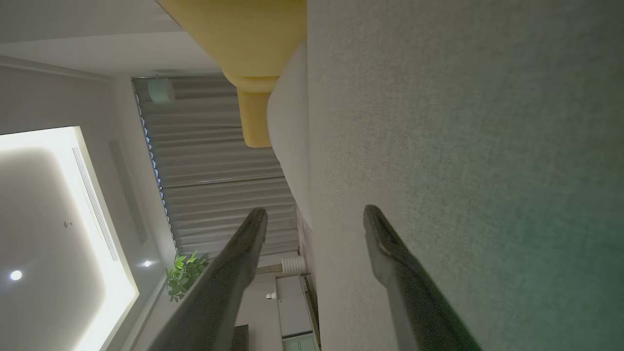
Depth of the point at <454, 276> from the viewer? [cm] 11.6
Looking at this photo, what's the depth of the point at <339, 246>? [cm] 28.0
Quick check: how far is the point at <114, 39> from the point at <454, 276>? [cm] 225.8
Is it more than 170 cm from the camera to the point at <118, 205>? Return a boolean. true
